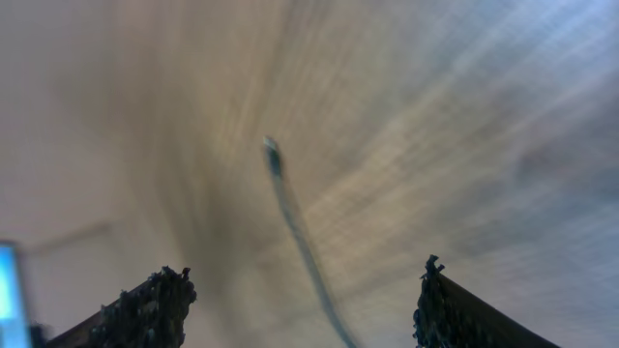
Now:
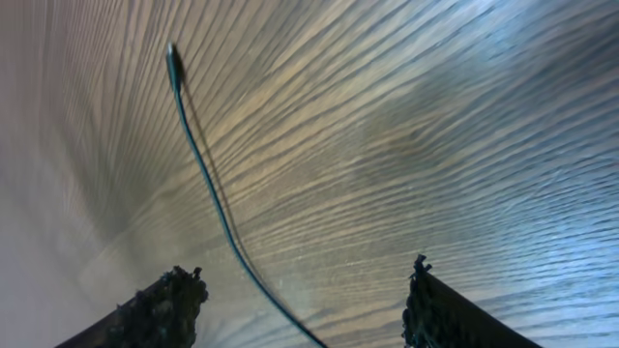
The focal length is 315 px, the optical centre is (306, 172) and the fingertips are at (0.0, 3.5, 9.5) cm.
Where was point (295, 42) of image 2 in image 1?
[381, 134]
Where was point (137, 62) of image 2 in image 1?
[235, 152]
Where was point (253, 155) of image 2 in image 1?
[347, 231]
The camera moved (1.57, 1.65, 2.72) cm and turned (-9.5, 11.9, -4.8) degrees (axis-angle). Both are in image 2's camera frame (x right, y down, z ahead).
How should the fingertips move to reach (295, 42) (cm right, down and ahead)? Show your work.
Same point in image 1: (381, 134)
Lens distortion: small
With the camera's turn undone = (381, 134) rotated by (9.5, -11.9, 4.8) degrees = (321, 85)
Shift in y = 85 − 42 = 43 px
Pixels from centre = 85 − 172 = -87 px
Depth = (focal length × move down − pixels from centre × move ahead) / shift = (315 × 1.65 − (-87) × 2.72) / 43 = (519.75 − (-236.64)) / 43 = 756.39 / 43 = 17.6 cm
Right of the camera = (x − centre x) × depth / focal length = (295 − 306) × 17.6 / 315 = -0.6 cm
Down from the camera = (y − centre y) × depth / focal length = (42 − 172) × 17.6 / 315 = -7.3 cm
From the fingertips = (right, down, depth) − fingertips = (-0.6, -7.3, 17.6) − (0.0, 3.5, 9.5) = (-0.6, -10.8, 8.1) cm
Would the fingertips close on that exact spot? no
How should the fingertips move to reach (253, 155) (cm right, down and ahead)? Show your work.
Same point in image 1: (347, 231)
Lens distortion: small
With the camera's turn undone = (347, 231) rotated by (9.5, -11.9, 4.8) degrees = (278, 178)
Shift in x = 278 − 253 = 25 px
Pixels from centre = 278 − 306 = -28 px
Depth = (focal length × move right − pixels from centre × move ahead) / shift = (315 × 1.57 − (-28) × 2.72) / 25 = (494.55 − (-76.16)) / 25 = 570.71 / 25 = 22.8 cm
Right of the camera = (x − centre x) × depth / focal length = (253 − 306) × 22.8 / 315 = -3.8 cm
Down from the camera = (y − centre y) × depth / focal length = (155 − 172) × 22.8 / 315 = -1.2 cm
From the fingertips = (right, down, depth) − fingertips = (-3.8, -1.2, 22.8) − (0.0, 3.5, 9.5) = (-3.8, -4.7, 13.3) cm
Would the fingertips close on that exact spot? no
